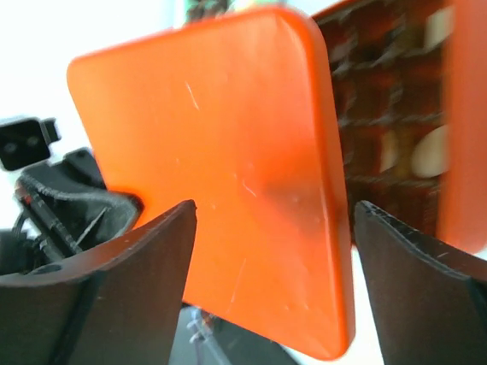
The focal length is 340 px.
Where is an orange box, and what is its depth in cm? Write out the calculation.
Position in the image: (214, 112)
Opposite edges: (273, 7), (354, 313)
Size in the image = √((354 - 273)² + (313 - 7)²) = 317 px
True size ≈ 15.1 cm
Distance = focal length · true size / size in the image = 340 · 15.1 / 317 = 16.2 cm
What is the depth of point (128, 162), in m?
0.225
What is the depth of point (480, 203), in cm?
20.4
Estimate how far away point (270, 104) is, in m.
0.148
